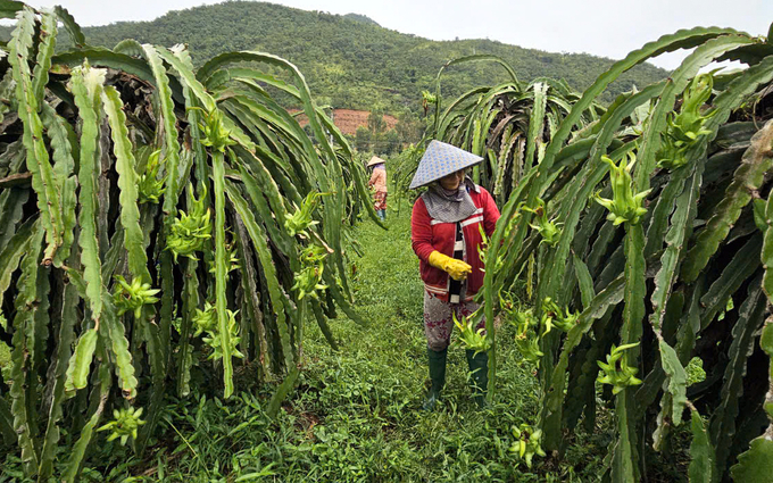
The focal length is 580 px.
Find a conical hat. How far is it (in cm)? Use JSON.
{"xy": [441, 163], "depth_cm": 333.2}
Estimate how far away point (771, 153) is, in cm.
175.4
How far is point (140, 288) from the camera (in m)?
2.01
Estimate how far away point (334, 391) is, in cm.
336.4
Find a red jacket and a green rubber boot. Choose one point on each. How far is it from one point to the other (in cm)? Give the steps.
Red jacket: pixel (445, 242), depth: about 346.7 cm
Green rubber boot: pixel (435, 376), depth: about 361.7 cm
Offset in the image plane: about 83.6 cm
Depth offset = 361.7 - 346.7 = 15.0 cm
Distance = sqrt(offset in the image plane^2 + depth offset^2) = sqrt(83.6^2 + 15.0^2) = 84.9 cm
